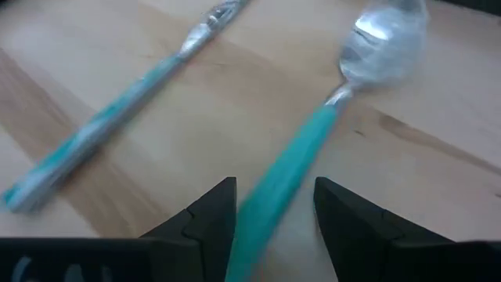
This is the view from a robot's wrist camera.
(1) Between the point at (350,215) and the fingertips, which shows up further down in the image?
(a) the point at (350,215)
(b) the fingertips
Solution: a
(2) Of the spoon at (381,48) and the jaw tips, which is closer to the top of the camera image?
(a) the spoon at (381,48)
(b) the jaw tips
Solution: a
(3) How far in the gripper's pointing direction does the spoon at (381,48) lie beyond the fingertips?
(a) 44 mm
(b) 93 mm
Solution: a
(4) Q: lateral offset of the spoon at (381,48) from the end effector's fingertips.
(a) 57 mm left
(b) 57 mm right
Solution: b
